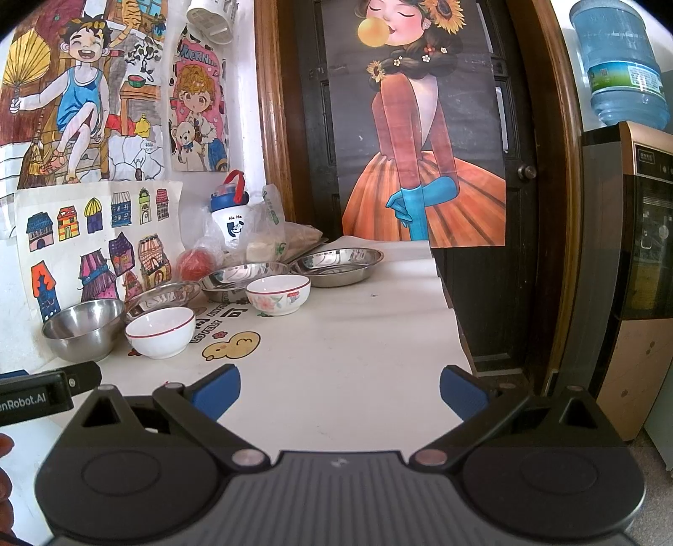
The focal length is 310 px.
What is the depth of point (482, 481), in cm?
4.5
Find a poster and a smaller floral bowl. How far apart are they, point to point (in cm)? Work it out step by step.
Poster: pixel (420, 167), depth ~ 99.0 cm
Smaller floral bowl: pixel (278, 294), depth ~ 37.1 cm
Offset across the image ~ 55.8 cm
Depth offset = 99.0 - 37.1 = 61.9 cm
Total distance = sqrt(offset across the image**2 + depth offset**2) = sqrt(55.8**2 + 61.9**2) = 83.3 cm
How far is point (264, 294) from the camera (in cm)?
37.1
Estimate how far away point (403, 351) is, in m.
0.285
